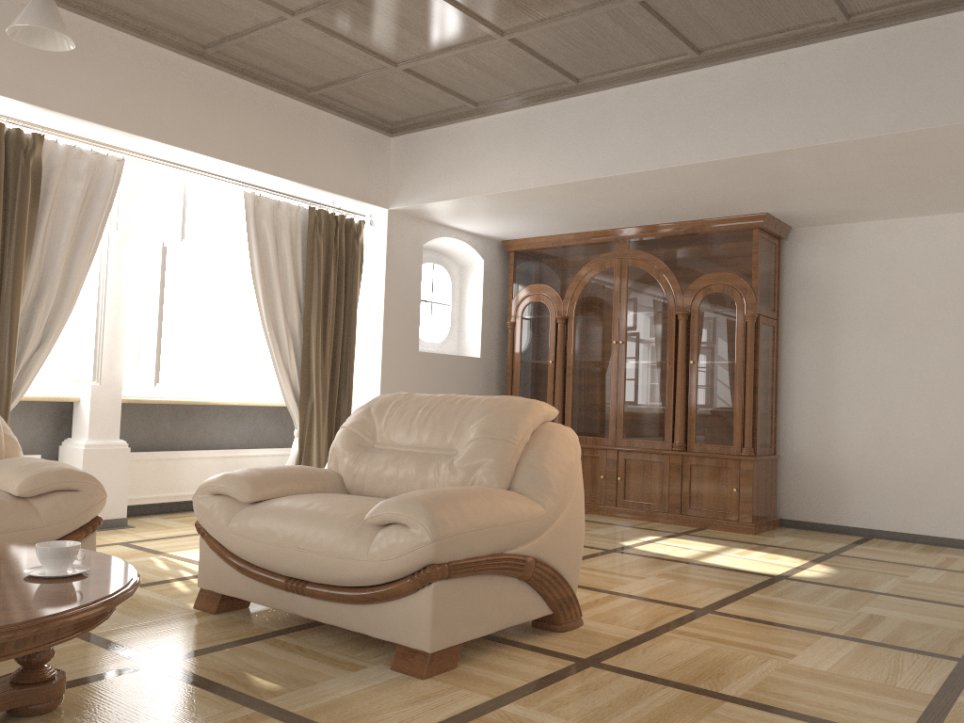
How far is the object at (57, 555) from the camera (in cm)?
212.8
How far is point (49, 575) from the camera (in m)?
2.126
